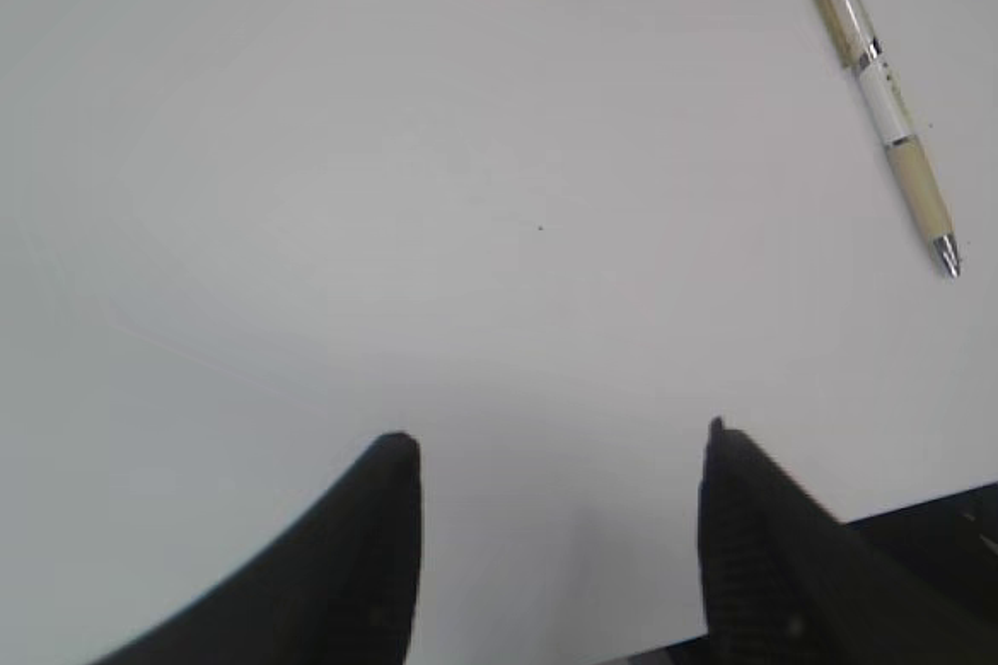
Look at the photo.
end effector aim correction toward the cream pen: 12 centimeters to the right; 2 centimeters up
the cream pen forward offset from fingertips along the gripper's pointing direction: 22 centimeters
